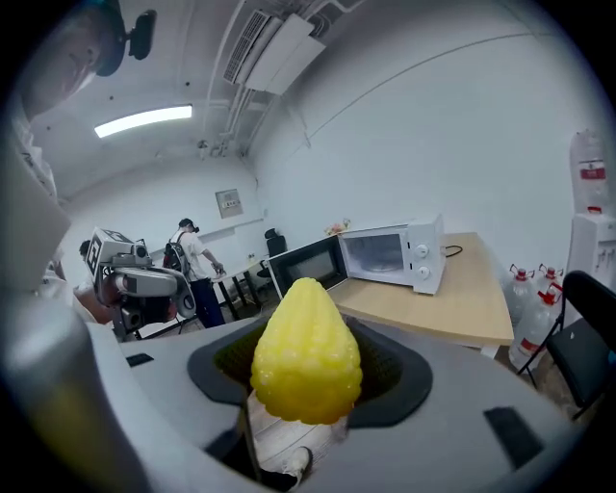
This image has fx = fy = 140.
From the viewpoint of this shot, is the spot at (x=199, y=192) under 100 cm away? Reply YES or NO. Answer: NO
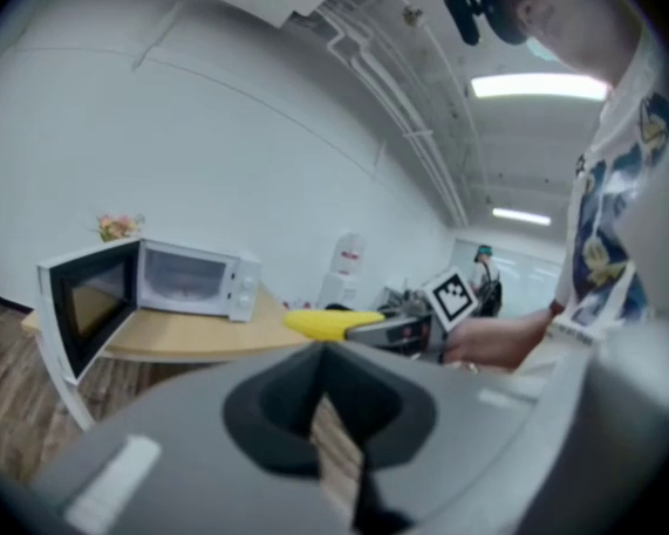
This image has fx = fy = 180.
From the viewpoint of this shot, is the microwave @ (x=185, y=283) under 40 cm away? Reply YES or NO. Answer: NO
